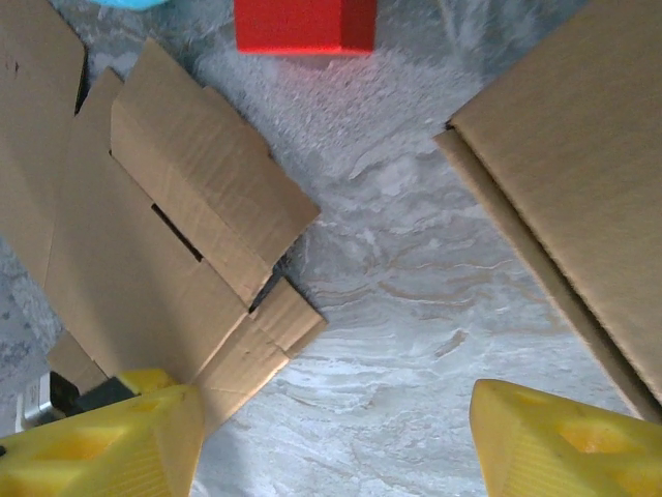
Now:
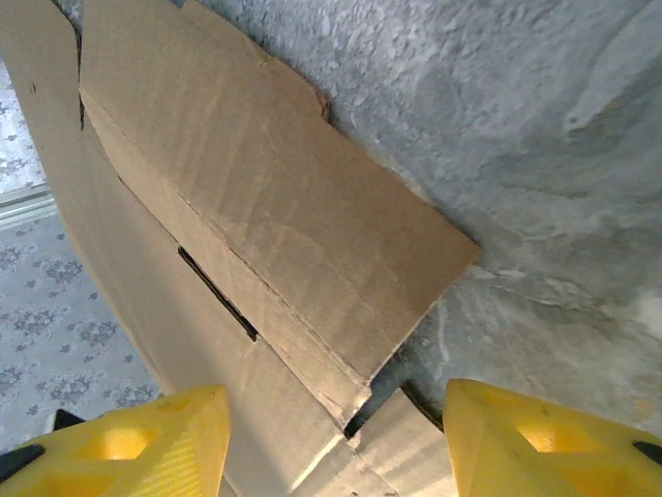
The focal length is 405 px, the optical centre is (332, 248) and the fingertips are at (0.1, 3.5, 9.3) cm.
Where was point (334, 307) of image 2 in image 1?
[261, 233]
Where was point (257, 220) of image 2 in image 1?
[227, 192]
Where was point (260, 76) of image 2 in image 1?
[240, 130]
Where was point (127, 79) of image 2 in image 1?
[159, 109]
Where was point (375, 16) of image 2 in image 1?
[297, 126]
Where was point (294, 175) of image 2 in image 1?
[250, 175]
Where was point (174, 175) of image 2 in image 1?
[179, 164]
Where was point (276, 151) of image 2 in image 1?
[243, 163]
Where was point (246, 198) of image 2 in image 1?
[224, 181]
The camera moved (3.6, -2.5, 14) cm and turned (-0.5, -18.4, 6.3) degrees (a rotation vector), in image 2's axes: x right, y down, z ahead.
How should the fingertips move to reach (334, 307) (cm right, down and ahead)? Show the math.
In image 1: (261, 233)
Lens distortion: small
Without the rotation = (261, 233) rotated by (0.5, 18.4, -6.3) degrees = (391, 230)
Disparity in y = 230 - 307 = -77 px
Pixels from centre = 230 - 248 = -18 px
Depth = (focal length × move down - pixels from centre × move ahead) / disparity = (405 × (-2.5) - (-18) × 14) / (-77) = (-1012.5 - (-252)) / (-77) = -760.5 / (-77) = 9.9 cm
Right of the camera = (x - centre x) × depth / focal length = (334 - 332) × 9.9 / 405 = 0.0 cm
Down from the camera = (y - centre y) × depth / focal length = (307 - 248) × 9.9 / 405 = 1.4 cm
From the fingertips = (right, down, depth) - fingertips = (0.0, 1.4, 9.9) - (0.1, 3.5, 9.3) = (-0.1, -2.1, 0.6) cm
Between the fingers? maybe
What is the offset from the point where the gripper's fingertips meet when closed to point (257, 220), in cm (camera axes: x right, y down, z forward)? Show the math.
In image 1: (227, 192)
Lens distortion: small
Without the rotation = (227, 192) rotated by (0.5, 18.4, -6.3) degrees = (354, 195)
Disparity in x = 354 - 257 = 97 px
Pixels from centre = 354 - 332 = 22 px
Depth = (focal length × move right - pixels from centre × move ahead) / disparity = (405 × 3.6 - 22 × 14) / 97 = (1458 - 308) / 97 = 1150 / 97 = 11.9 cm
Right of the camera = (x - centre x) × depth / focal length = (257 - 332) × 11.9 / 405 = -2.2 cm
Down from the camera = (y - centre y) × depth / focal length = (220 - 248) × 11.9 / 405 = -0.8 cm
From the fingertips = (right, down, depth) - fingertips = (-2.2, -0.8, 11.9) - (0.1, 3.5, 9.3) = (-2.3, -4.3, 2.6) cm
Between the fingers? no
